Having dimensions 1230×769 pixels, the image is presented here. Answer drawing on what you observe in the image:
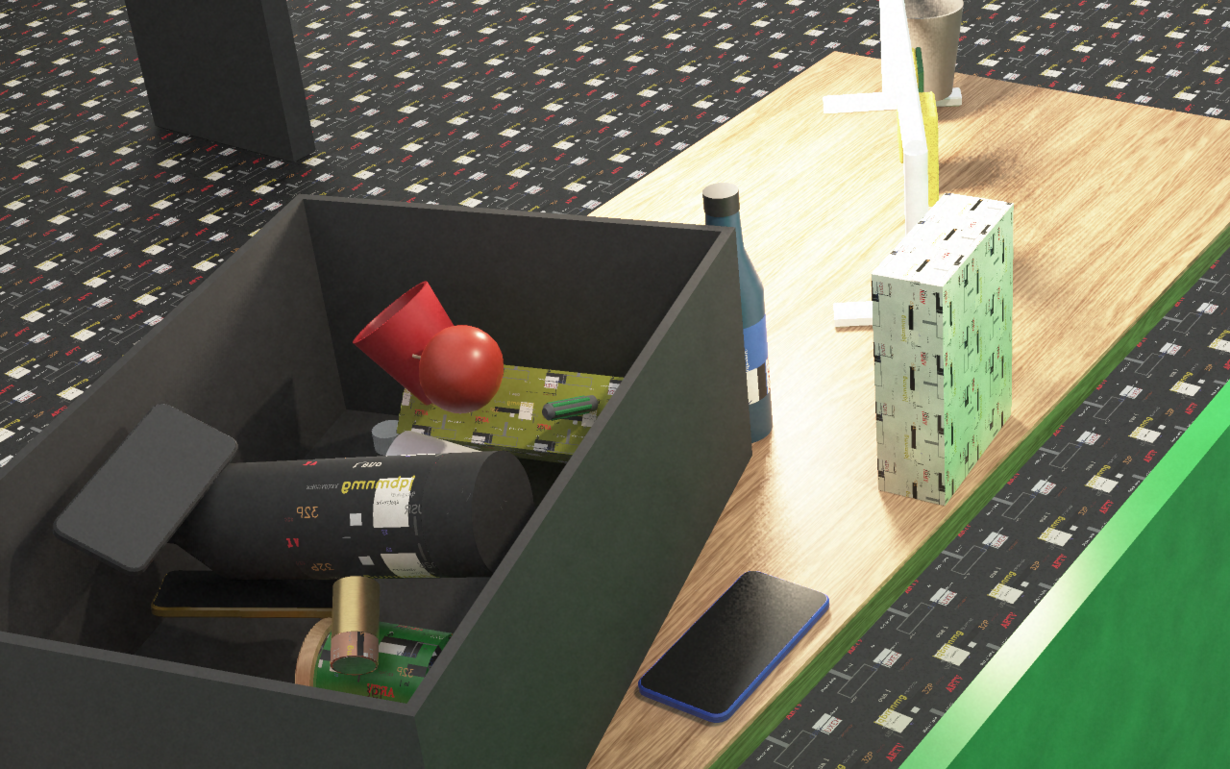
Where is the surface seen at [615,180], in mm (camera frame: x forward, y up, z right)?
(4046, 434, 1)

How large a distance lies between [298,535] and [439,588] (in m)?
0.194

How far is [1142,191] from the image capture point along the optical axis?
1.989m

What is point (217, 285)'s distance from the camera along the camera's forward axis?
154.4cm

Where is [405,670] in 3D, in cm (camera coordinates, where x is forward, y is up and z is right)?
(132.4, -19.9, -14.6)

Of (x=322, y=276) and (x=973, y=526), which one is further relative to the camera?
(x=973, y=526)

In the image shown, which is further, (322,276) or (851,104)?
(851,104)

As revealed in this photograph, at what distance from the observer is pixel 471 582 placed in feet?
4.990

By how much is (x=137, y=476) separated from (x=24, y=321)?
2.529 metres

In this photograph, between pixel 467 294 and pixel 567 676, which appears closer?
pixel 567 676

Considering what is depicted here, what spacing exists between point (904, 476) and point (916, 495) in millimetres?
19

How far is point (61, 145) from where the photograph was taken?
4.515 meters

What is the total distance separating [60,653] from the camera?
44.92 inches

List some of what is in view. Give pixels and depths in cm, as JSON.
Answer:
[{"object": "phone", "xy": [240, 597], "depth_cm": 140.6}]

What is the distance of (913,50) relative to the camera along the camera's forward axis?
6.577ft

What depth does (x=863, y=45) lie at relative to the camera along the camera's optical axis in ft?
14.919

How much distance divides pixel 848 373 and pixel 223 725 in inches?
31.09

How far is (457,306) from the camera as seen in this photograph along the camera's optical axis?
5.441ft
